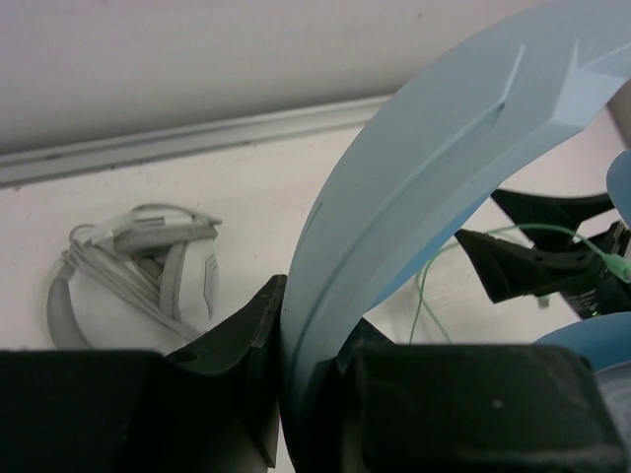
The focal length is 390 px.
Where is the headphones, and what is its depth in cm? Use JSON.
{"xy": [152, 253], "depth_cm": 46.7}
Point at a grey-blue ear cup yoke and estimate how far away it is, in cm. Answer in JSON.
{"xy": [523, 86], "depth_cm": 7.0}
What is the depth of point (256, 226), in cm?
54.7
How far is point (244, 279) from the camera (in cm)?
52.6
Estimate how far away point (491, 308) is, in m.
0.587
